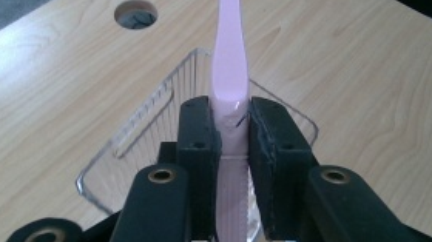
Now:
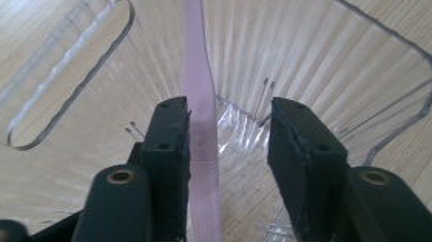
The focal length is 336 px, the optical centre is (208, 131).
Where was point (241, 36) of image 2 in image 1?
hidden
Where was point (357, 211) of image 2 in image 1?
on the gripper
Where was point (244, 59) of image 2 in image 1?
hidden
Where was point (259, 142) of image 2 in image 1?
hidden
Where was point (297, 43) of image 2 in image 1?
hidden
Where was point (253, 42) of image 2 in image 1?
hidden
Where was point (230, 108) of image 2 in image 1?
hidden
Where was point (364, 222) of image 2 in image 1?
on the gripper
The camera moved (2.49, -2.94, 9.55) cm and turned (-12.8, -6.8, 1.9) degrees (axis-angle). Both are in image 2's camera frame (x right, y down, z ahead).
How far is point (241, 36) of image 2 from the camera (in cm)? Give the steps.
In image 1: hidden, so can't triangulate
Depth ≈ 21.2 cm
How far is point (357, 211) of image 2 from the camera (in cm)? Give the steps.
In image 1: it moves with the camera, so can't triangulate
Depth ≈ 7.0 cm
